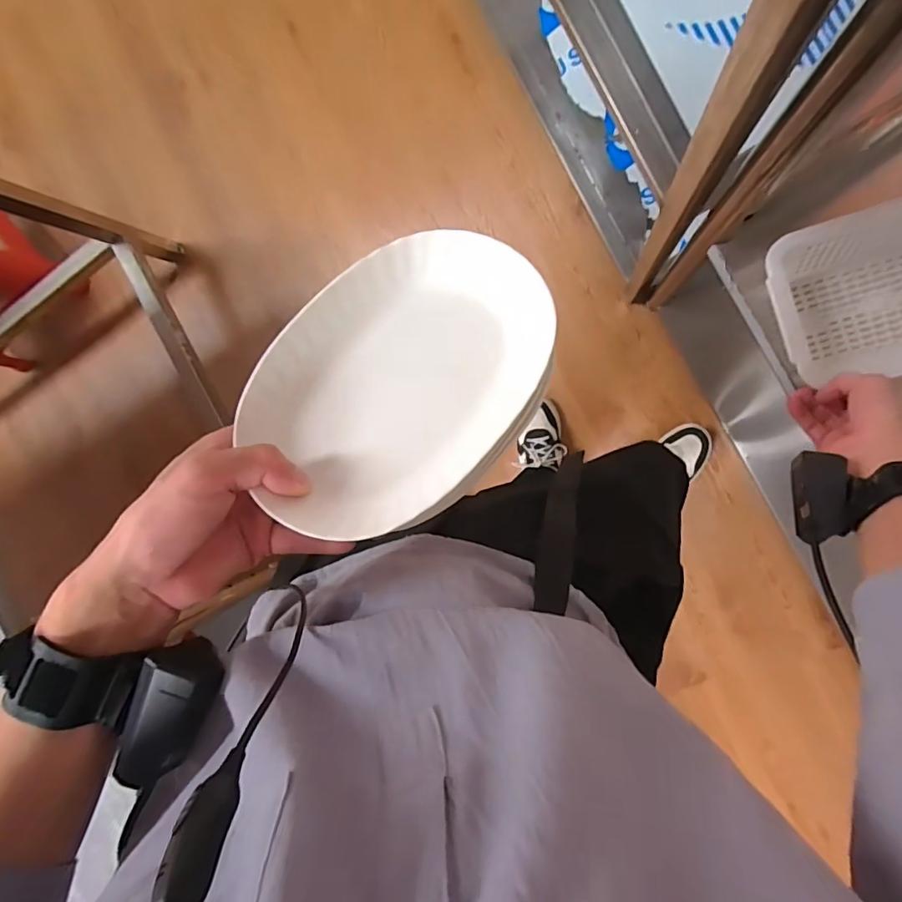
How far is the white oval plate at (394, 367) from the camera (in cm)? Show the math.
Edges: (268, 515), (526, 258)
Physical size ~ 21.3 cm
Size in pixels = sqrt((526 - 268)**2 + (515 - 258)**2) = 364 px
Focal length ~ 520 px
Distance = focal length * physical size / size in pixels = 520 * 21.3 / 364 = 30.4 cm
